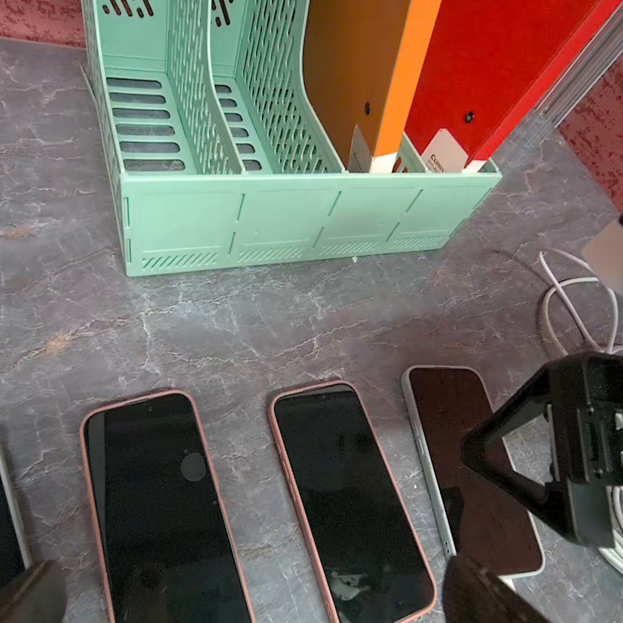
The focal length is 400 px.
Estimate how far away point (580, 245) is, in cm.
49.4
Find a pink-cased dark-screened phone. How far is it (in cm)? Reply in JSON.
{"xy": [149, 579], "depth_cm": 22.0}
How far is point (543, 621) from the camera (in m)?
0.071
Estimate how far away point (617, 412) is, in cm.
15.5
